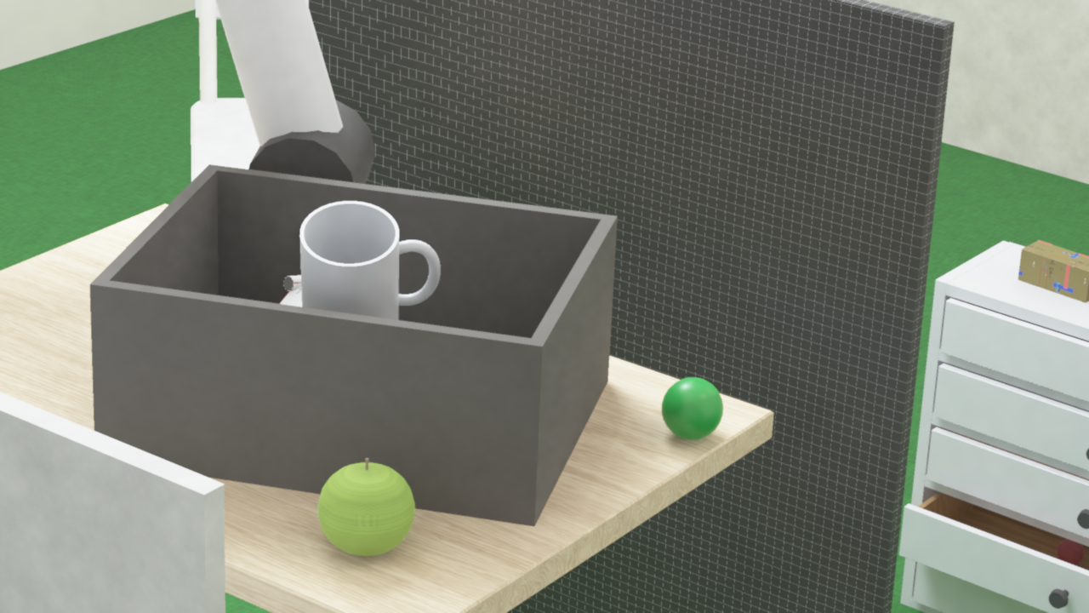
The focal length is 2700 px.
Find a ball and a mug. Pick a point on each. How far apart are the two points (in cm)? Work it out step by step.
Ball: at (692, 408), depth ~ 243.4 cm
Mug: at (358, 261), depth ~ 239.7 cm
Offset in the image plane ~ 32.6 cm
Depth offset = 243.4 - 239.7 = 3.7 cm
Total distance = sqrt(offset in the image plane**2 + depth offset**2) = sqrt(32.6**2 + 3.7**2) = 32.8 cm
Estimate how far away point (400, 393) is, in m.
2.286
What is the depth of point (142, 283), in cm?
240.6
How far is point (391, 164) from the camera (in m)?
3.061
